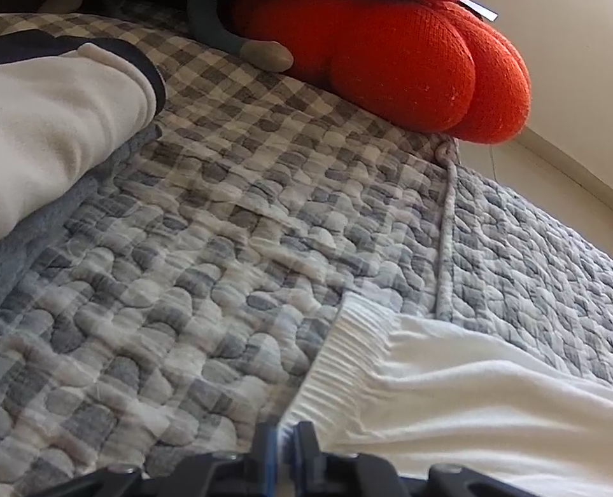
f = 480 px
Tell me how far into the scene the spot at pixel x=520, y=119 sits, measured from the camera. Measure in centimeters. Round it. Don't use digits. forty-eight centimetres
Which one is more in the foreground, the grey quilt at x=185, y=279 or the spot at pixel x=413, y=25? the grey quilt at x=185, y=279
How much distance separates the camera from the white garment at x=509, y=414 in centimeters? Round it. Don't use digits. twenty-one centimetres
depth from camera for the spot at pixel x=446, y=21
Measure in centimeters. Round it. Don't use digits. forty-five centimetres
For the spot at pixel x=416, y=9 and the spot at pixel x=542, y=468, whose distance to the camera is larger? the spot at pixel x=416, y=9
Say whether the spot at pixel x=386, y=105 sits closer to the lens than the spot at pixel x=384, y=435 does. no
